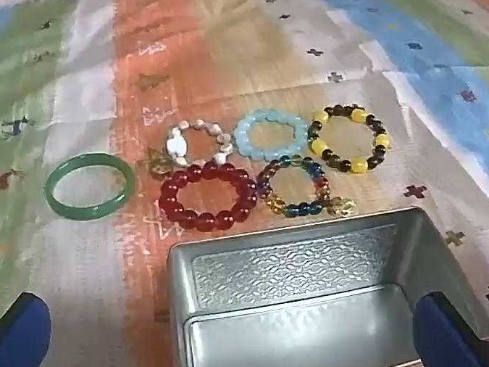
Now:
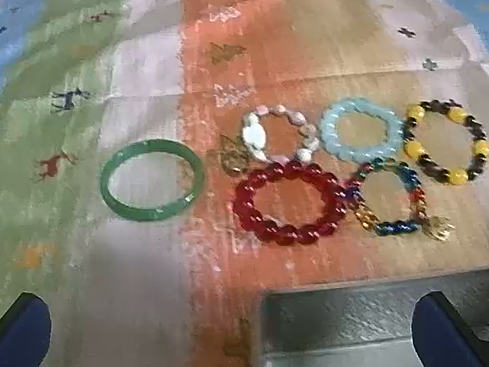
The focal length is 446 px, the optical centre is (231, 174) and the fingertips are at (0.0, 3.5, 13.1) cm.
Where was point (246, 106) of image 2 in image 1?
[170, 123]
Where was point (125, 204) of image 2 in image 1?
[67, 205]
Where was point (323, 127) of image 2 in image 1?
[237, 134]
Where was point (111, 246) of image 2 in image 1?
[55, 241]
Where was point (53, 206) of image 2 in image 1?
[5, 214]
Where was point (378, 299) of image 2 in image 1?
[281, 257]
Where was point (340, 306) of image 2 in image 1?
[248, 265]
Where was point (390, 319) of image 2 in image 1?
[297, 276]
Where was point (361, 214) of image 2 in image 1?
[271, 201]
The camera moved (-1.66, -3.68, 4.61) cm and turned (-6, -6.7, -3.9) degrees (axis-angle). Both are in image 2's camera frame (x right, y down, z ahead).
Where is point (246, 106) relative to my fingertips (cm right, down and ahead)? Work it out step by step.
In image 1: (170, 123)
Lens distortion: small
Without the rotation = (170, 123) rotated by (6, 6.7, 3.9) degrees = (227, 73)
Parallax in y = 73 - 106 = -33 px
Pixels from centre = 73 - 174 = -101 px
Depth = (focal length · move down - pixels from centre · move ahead) / parallax = (446 · (-3.68) - (-101) · 4.61) / (-33) = (-1641.28 - (-465.61)) / (-33) = -1175.67 / (-33) = 35.6 cm
Right of the camera = (x - centre x) · depth / focal length = (246 - 231) · 35.6 / 446 = 1.2 cm
Down from the camera = (y - centre y) · depth / focal length = (106 - 174) · 35.6 / 446 = -5.4 cm
Offset = (right, down, depth) - fingertips = (1.2, -5.4, 35.6) - (0.0, 3.5, 13.1) = (1.2, -8.9, 22.5) cm
Between the fingers? no
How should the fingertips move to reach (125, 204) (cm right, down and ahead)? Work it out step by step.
In image 1: (67, 205)
Lens distortion: small
Without the rotation = (67, 205) rotated by (6, 6.7, 3.9) degrees = (124, 149)
Parallax in y = 149 - 204 = -55 px
Pixels from centre = 149 - 174 = -25 px
Depth = (focal length · move down - pixels from centre · move ahead) / parallax = (446 · (-3.68) - (-25) · 4.61) / (-55) = (-1641.28 - (-115.25)) / (-55) = -1526.03 / (-55) = 27.7 cm
Right of the camera = (x - centre x) · depth / focal length = (125 - 231) · 27.7 / 446 = -6.6 cm
Down from the camera = (y - centre y) · depth / focal length = (204 - 174) · 27.7 / 446 = 1.9 cm
Offset = (right, down, depth) - fingertips = (-6.6, 1.9, 27.7) - (0.0, 3.5, 13.1) = (-6.6, -1.6, 14.6) cm
Between the fingers? no
